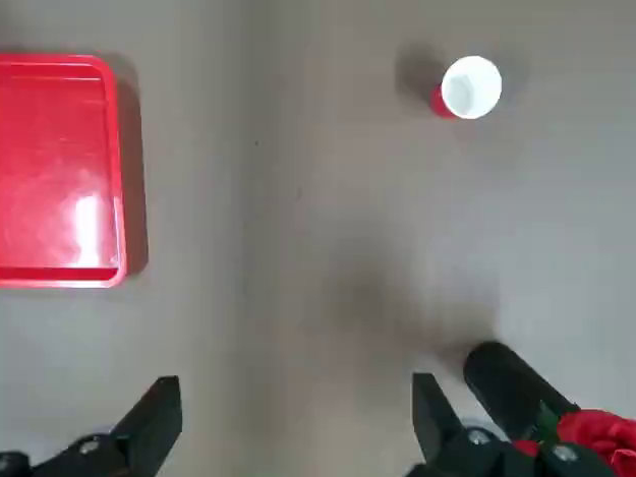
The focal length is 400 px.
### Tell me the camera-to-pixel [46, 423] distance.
66.1 cm

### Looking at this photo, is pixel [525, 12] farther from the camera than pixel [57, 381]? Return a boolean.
false

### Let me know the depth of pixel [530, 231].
60.9 cm

